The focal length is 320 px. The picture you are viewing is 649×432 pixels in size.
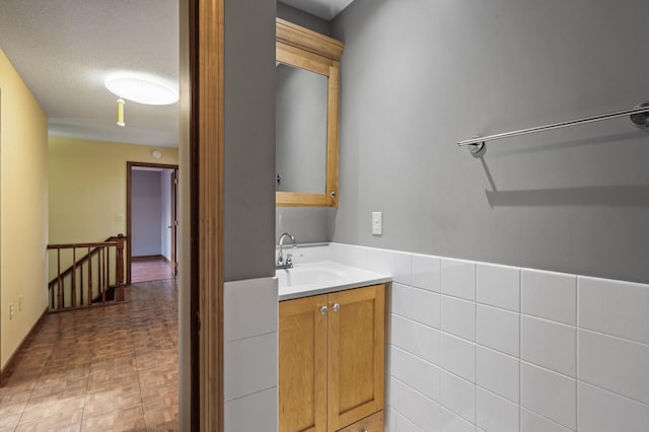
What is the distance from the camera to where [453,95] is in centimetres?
146

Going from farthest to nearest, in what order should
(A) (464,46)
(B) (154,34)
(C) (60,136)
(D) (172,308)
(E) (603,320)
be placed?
(C) (60,136) → (D) (172,308) → (B) (154,34) → (A) (464,46) → (E) (603,320)

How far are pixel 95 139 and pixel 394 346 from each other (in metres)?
5.65

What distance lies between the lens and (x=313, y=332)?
1.47m

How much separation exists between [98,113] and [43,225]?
1484 mm

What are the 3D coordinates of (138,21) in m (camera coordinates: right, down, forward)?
(-1.17, -1.22, 2.00)

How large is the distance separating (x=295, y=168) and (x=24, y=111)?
9.28ft

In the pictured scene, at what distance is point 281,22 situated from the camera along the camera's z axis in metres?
1.89

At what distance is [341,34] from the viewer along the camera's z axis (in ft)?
7.05

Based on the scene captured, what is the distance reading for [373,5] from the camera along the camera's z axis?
1.88 m

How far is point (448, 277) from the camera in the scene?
1.45 meters

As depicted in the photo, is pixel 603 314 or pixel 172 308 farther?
pixel 172 308

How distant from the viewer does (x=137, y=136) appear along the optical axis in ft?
16.2

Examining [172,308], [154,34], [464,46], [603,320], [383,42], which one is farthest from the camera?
[172,308]

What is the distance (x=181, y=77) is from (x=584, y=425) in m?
1.82

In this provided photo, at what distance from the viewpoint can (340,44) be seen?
2.10 metres

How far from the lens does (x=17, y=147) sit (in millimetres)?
2805

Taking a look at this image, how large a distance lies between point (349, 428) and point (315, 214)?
1.26m

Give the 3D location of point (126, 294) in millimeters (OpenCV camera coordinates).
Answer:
(-2897, 1149, 4668)

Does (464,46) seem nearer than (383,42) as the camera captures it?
Yes

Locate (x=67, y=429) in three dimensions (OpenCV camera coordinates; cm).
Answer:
(-145, 120, 180)

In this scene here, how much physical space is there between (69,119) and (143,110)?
47.4 inches
